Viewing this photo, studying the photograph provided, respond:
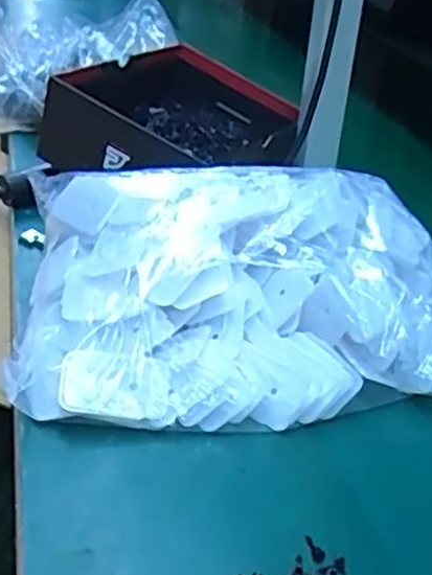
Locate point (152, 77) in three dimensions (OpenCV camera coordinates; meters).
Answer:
(-0.075, -0.249, 0.861)

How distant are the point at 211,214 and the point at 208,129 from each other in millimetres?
303

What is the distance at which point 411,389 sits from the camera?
1.721 feet

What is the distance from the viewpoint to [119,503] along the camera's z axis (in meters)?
0.433

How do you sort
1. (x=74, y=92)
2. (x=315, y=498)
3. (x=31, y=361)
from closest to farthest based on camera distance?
1. (x=315, y=498)
2. (x=31, y=361)
3. (x=74, y=92)

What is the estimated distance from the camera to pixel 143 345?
0.495 m

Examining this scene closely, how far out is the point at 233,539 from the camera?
416 millimetres

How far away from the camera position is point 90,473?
45.2cm

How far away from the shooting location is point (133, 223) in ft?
1.833

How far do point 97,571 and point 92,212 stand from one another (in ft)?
0.970

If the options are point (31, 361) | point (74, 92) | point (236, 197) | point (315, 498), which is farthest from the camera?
point (74, 92)

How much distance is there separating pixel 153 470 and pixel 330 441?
0.125 m

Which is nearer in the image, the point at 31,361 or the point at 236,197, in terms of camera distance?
the point at 31,361

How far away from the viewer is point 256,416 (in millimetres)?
495

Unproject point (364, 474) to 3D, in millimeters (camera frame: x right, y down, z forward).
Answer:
(98, 123, 467)

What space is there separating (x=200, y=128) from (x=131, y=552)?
547 millimetres

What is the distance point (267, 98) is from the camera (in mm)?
839

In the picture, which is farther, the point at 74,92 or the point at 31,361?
the point at 74,92

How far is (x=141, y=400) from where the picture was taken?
1.570ft

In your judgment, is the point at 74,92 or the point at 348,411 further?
the point at 74,92

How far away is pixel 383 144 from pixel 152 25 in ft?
1.199

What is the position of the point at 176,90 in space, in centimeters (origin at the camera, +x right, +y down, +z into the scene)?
(-4.7, -23.4, 86.2)

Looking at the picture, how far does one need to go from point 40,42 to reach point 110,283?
565 mm
